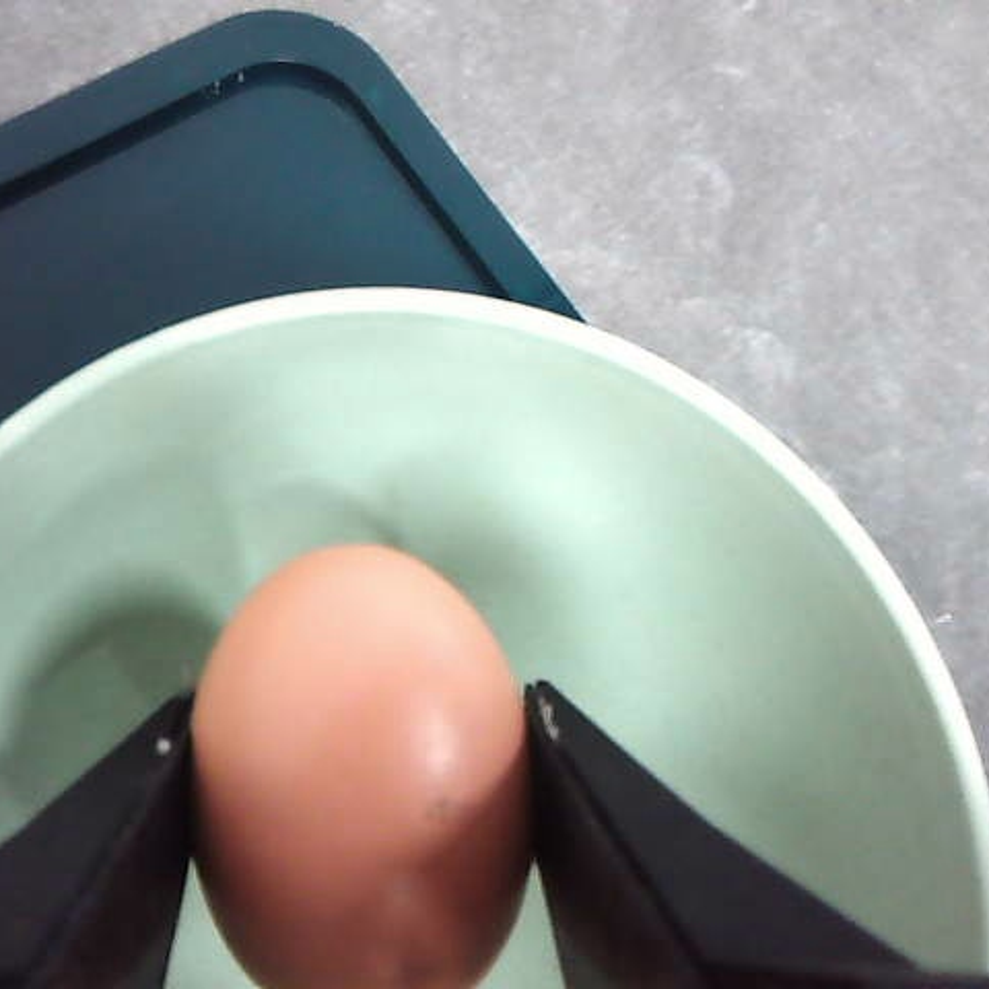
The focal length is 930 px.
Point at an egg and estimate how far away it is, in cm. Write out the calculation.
Pixel: (359, 730)
Edge pixels: (194, 767), (526, 767)
Size in the image = 526 − 194 = 332 px
Actual size ≈ 3.8 cm
Depth = focal length × actual size / size in the image = 930 × 3.8 / 332 = 10.6 cm
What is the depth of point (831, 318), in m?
0.201
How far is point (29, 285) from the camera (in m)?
0.179
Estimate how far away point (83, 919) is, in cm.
8.3
